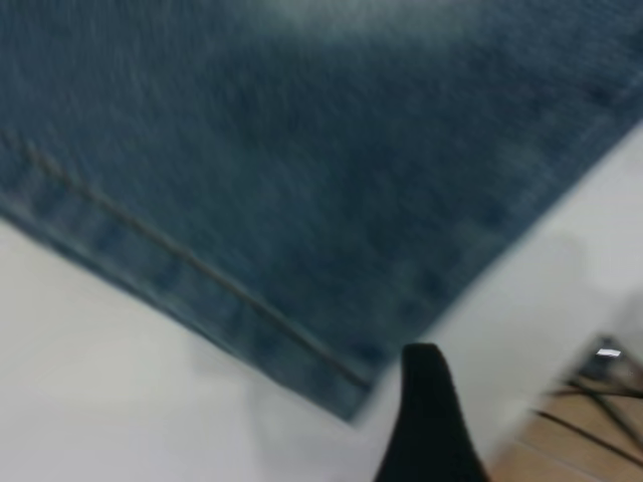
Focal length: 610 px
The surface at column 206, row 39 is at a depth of 5.6in.
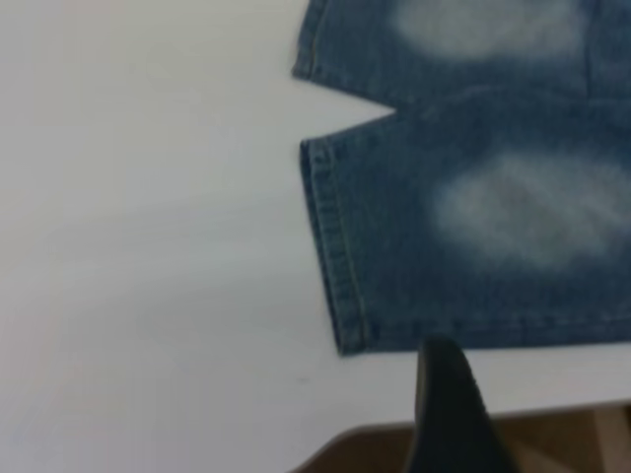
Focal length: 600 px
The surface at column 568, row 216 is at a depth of 16.4in.
